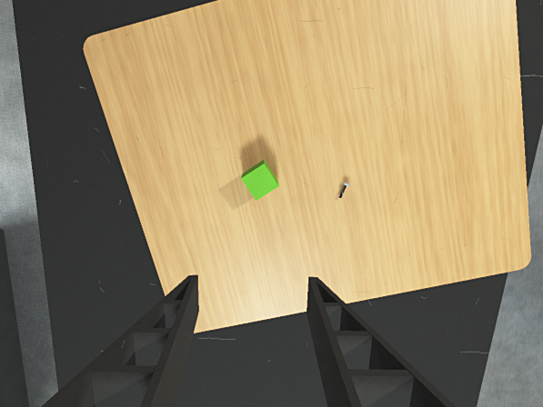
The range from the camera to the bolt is 35.6 centimeters.
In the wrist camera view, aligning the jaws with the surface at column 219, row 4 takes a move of 3.3 centimeters to the left and 15.4 centimeters up.
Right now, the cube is 21.9 centimeters from the gripper tips.
